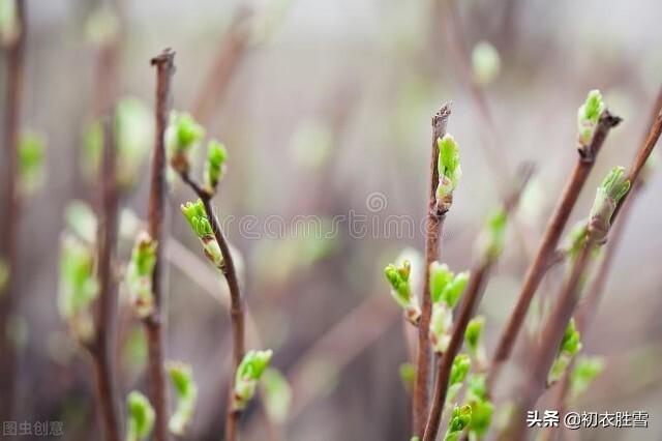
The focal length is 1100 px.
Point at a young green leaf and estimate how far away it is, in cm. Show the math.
Pixel: (182, 397)
Edge pixels: (181, 362), (182, 435)
Span in pixels = √((182 − 181)² + (435 − 362)²) = 73 px
Actual span ≈ 1.7 cm
Distance = focal length × actual span ÷ span in pixels = 1100 × 1.7 ÷ 73 = 25.6 cm
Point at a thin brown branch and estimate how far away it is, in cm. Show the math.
Pixel: (431, 255)
Edge pixels: (419, 435), (444, 106)
Span in pixels = √((444 − 419)² + (435 − 106)²) = 330 px
Actual span ≈ 6.8 cm
Distance = focal length × actual span ÷ span in pixels = 1100 × 6.8 ÷ 330 = 22.7 cm
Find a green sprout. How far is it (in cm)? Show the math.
Pixel: (77, 286)
Edge pixels: (73, 236), (82, 341)
Span in pixels = √((82 − 73)² + (341 − 236)²) = 105 px
Actual span ≈ 2.5 cm
Distance = focal length × actual span ÷ span in pixels = 1100 × 2.5 ÷ 105 = 26.2 cm
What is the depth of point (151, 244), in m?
0.24
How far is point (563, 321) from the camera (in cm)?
22.4
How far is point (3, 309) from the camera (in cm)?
32.6
